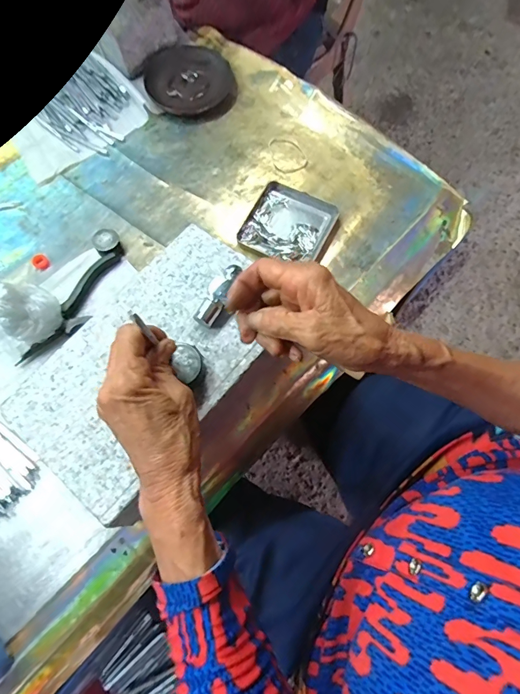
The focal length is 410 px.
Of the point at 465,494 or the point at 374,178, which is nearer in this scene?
the point at 465,494

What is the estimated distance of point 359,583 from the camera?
1.101ft

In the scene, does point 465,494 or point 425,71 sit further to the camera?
point 425,71

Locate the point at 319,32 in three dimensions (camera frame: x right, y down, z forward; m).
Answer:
(0.111, -0.588, 0.764)

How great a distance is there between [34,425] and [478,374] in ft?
1.141

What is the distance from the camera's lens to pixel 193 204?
1.671 ft

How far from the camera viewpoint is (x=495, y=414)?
12.58 inches

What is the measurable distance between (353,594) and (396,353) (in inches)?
8.25

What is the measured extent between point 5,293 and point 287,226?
12.22 inches

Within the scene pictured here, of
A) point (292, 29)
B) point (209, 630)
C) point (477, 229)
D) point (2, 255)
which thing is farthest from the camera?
point (477, 229)

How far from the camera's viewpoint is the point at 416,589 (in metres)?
0.274

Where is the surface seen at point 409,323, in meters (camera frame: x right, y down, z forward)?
(0.375, -0.060, 1.021)

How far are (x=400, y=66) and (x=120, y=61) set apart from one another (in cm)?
124.2

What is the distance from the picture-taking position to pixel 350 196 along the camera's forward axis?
1.658 ft

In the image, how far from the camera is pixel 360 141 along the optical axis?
1.738ft

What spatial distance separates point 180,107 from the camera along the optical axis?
56.3cm

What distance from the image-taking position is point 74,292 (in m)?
0.461

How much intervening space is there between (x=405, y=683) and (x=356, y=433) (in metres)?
0.255

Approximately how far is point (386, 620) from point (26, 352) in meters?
0.410

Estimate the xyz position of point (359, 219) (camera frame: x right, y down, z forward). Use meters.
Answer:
(0.120, -0.155, 0.494)

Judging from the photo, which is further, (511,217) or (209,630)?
(511,217)

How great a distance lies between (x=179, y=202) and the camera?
51.3 cm

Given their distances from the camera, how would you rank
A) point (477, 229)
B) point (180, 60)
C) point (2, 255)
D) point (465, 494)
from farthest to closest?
point (477, 229) > point (180, 60) > point (2, 255) > point (465, 494)
